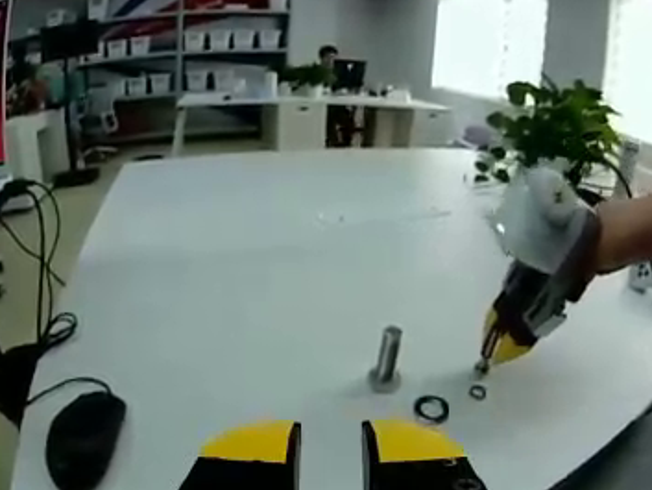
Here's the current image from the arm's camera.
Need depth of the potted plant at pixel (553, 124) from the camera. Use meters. Roughly 0.926 meters.
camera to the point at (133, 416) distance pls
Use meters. Approximately 0.313 meters.
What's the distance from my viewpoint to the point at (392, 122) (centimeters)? I'd say 379.7 centimeters.
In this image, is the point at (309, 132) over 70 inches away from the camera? yes
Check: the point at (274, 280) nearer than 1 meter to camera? yes
